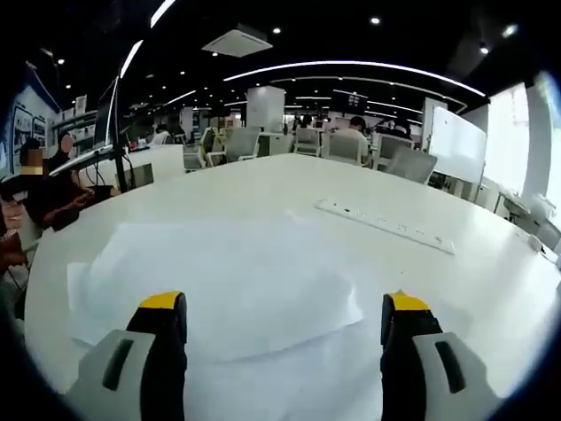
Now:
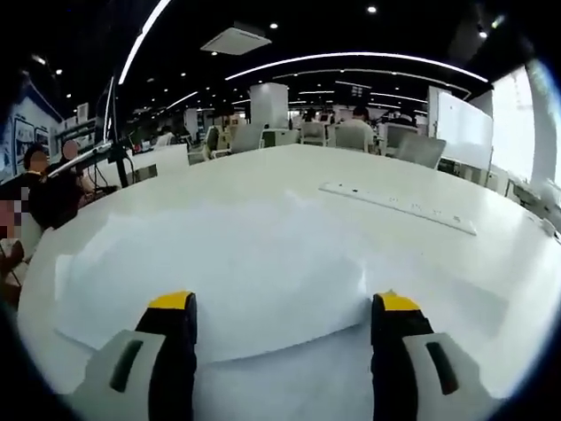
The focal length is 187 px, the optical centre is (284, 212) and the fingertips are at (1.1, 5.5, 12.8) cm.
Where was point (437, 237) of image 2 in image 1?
[418, 257]
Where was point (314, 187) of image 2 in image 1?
[308, 204]
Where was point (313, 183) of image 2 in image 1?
[307, 200]
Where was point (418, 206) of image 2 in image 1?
[404, 226]
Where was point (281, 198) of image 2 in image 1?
[277, 215]
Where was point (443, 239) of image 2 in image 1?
[425, 259]
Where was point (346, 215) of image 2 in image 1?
[340, 235]
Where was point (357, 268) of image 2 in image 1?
[347, 284]
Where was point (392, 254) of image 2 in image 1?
[377, 272]
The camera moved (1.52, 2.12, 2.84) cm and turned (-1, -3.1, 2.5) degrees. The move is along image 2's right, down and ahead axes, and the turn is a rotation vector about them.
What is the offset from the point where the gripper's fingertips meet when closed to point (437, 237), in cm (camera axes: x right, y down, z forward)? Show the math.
In image 1: (418, 257)
Lens distortion: too large to triangulate
Depth: about 17.5 cm
Right of the camera: about 19.4 cm
Down from the camera: about 3.2 cm
Offset = (right, down, depth) - fingertips = (19.4, 3.2, 17.5) - (1.1, 5.5, 12.8) = (18.3, -2.3, 4.7) cm
Between the fingers? no
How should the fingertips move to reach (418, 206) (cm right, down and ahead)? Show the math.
In image 1: (404, 226)
Lens distortion: too large to triangulate
Depth: about 25.8 cm
Right of the camera: about 23.0 cm
Down from the camera: about -1.1 cm
Offset = (right, down, depth) - fingertips = (23.0, -1.1, 25.8) - (1.1, 5.5, 12.8) = (21.9, -6.6, 13.0) cm
Between the fingers? no
